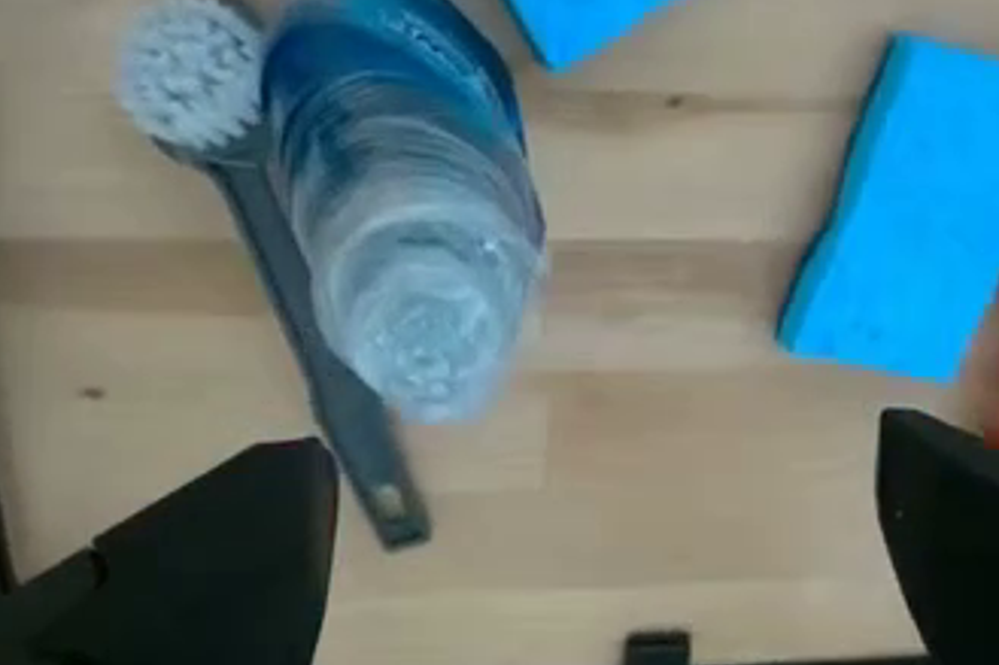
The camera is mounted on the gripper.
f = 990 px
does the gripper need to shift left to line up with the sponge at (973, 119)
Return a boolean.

false

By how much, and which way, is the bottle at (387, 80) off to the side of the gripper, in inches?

left 1.3 inches

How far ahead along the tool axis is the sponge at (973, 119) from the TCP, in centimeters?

19.5 centimeters

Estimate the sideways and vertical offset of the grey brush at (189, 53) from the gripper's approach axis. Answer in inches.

left 3.5 inches, then up 1.0 inches

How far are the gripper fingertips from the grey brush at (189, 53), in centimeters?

17.3 centimeters

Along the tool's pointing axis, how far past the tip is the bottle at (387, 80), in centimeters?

8.5 centimeters

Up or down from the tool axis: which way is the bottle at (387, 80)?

up

